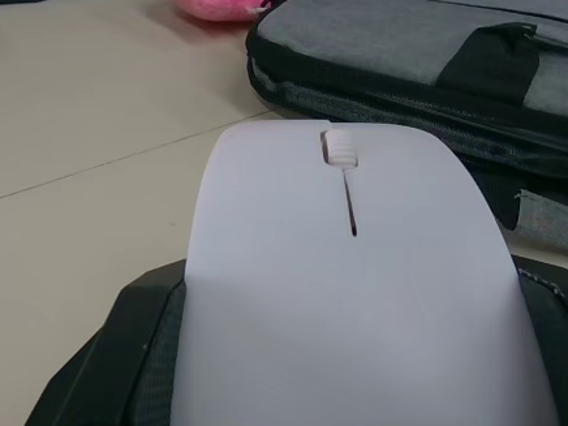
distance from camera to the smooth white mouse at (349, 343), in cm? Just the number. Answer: 7.6
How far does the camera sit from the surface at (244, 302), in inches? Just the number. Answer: 3.2
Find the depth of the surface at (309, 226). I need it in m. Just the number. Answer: 0.093
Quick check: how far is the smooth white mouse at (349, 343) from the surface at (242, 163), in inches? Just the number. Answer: 1.9
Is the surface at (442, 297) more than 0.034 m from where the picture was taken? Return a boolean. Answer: True
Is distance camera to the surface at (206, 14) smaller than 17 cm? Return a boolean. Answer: False
